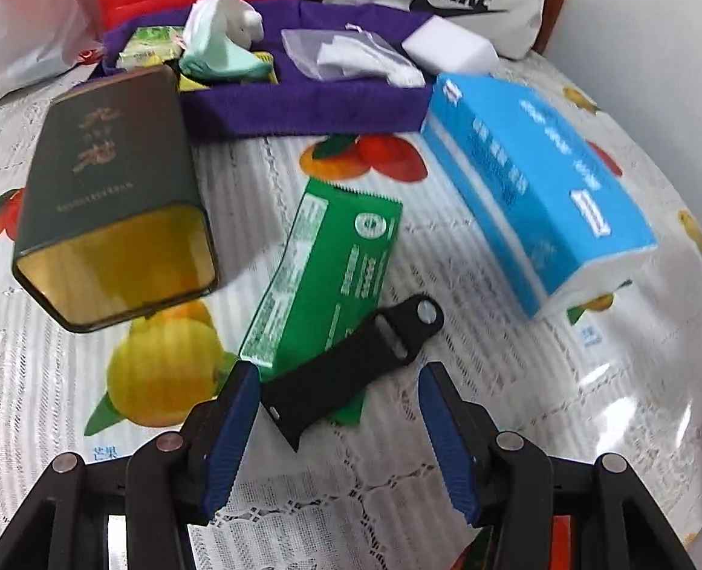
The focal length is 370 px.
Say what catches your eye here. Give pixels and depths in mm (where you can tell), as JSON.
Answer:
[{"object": "mint cloth", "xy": [219, 55], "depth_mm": 197}, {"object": "white sponge block", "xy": [448, 46], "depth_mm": 267}, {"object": "blue tissue pack", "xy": [533, 182], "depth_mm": 161}, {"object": "purple fabric tray", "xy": [285, 116], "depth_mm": 215}, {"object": "dark green tin", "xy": [110, 200], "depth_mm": 106}, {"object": "mesh pouch", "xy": [346, 55]}]

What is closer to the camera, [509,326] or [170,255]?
[170,255]

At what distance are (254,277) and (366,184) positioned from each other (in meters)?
0.09

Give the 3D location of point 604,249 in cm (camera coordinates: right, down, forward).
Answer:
(11.8, -1.6, 14.3)

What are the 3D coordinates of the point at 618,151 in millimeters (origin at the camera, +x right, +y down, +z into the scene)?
(316, -153, 333)

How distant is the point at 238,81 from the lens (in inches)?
8.17

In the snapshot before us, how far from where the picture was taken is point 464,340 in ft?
0.56

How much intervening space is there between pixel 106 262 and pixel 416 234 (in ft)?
0.51

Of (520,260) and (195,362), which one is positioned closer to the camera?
(195,362)

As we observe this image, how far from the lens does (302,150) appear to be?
225mm

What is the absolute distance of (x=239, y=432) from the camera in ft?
0.30

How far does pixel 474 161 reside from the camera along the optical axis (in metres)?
0.20

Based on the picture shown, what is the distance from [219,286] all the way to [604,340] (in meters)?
0.22

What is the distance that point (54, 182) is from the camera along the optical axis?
0.350 ft

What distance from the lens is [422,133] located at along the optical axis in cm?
25.1

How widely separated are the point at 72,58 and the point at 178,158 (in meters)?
0.32

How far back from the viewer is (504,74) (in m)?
0.37

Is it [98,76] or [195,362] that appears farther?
[98,76]
